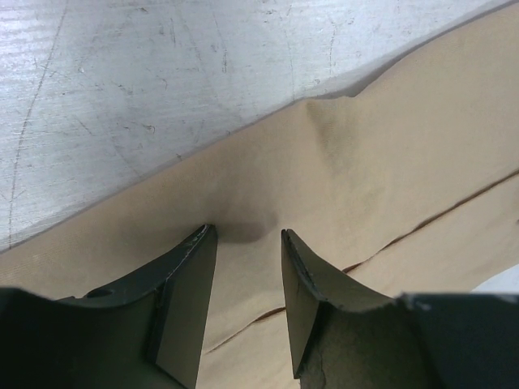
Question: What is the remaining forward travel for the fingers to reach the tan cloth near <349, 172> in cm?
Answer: 3.7

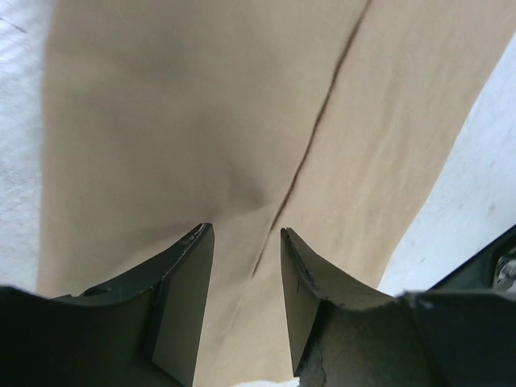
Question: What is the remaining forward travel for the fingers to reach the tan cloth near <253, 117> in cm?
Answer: 3.9

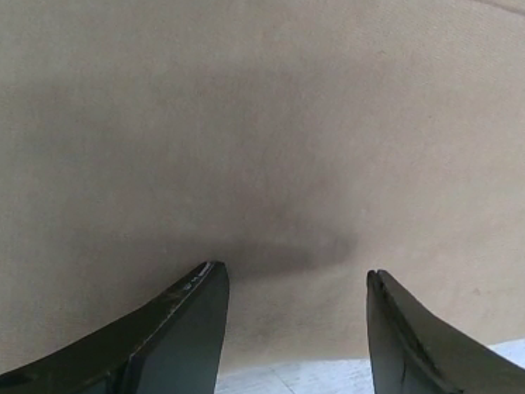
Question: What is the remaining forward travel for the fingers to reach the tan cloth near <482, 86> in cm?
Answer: 5.3

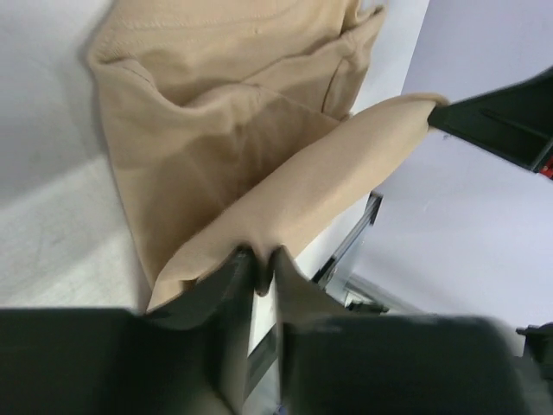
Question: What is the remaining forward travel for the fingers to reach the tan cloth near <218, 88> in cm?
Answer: 9.1

